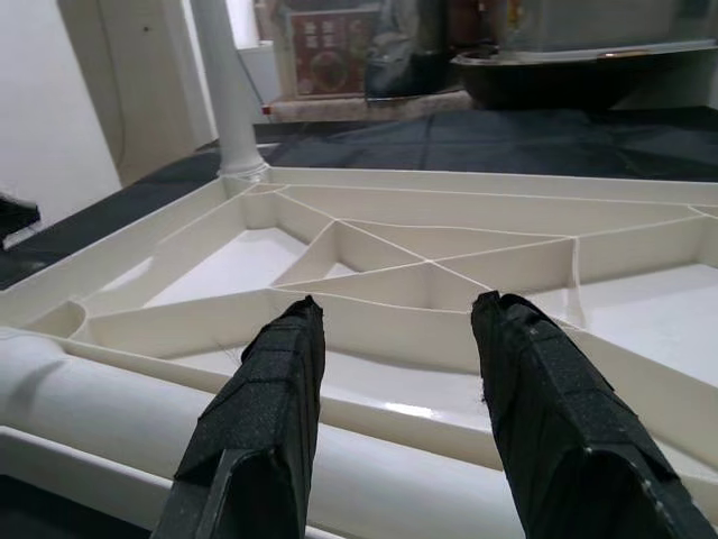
**Question:** Ranking the surface at (x=191, y=374) and the surface at (x=311, y=398) by distance from the camera, which comes out farther?
**Answer:** the surface at (x=191, y=374)

**Question:** Ranking the surface at (x=646, y=135) and the surface at (x=342, y=97) by distance from the camera, which comes out farther?
**Answer:** the surface at (x=342, y=97)

**Question:** Ranking the surface at (x=352, y=73) and the surface at (x=266, y=330) by distance from the camera, which comes out farther?
**Answer:** the surface at (x=352, y=73)

**Question:** Distance from the surface at (x=311, y=398) to the surface at (x=646, y=135)?
**Answer:** 684 mm

